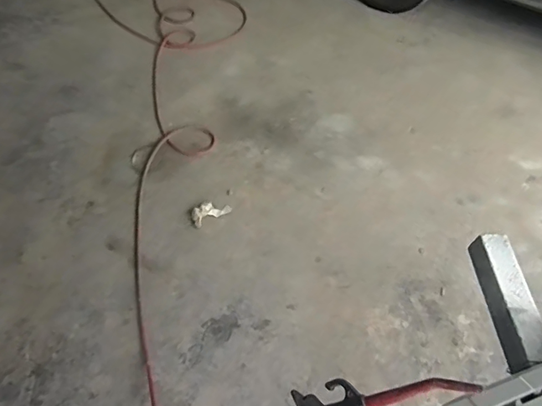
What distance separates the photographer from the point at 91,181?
1.995 m

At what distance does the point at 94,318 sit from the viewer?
1587mm

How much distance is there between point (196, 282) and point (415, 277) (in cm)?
83.6

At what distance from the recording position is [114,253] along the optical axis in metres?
1.740

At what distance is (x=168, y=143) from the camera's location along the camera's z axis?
216.1 centimetres

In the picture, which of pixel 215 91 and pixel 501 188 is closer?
pixel 501 188

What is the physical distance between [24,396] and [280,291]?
88.7 cm

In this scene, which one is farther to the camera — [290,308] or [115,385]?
[290,308]

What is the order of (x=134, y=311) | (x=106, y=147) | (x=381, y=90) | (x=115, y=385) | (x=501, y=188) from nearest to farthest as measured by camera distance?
(x=115, y=385) < (x=134, y=311) < (x=501, y=188) < (x=106, y=147) < (x=381, y=90)

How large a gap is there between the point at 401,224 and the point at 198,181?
91.2cm

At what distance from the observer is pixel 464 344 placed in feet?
4.992

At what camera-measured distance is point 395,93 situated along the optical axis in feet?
7.751

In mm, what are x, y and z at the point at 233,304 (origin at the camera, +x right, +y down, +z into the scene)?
(-137, 370, 1627)

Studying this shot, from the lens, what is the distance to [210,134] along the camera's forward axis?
2207 millimetres

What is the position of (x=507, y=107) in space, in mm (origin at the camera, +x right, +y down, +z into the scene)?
(1237, -500, 2244)

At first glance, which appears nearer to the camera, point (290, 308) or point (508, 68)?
point (290, 308)

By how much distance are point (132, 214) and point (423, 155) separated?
135.0 cm

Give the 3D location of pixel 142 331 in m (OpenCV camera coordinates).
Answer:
(-0.449, 0.445, 1.560)

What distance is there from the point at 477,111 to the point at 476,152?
13.13 inches

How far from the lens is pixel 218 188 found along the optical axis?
196.7 cm

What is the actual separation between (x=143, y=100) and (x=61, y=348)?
1.326m

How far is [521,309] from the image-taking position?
0.560 metres

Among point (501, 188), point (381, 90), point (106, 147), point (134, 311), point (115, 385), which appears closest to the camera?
point (115, 385)
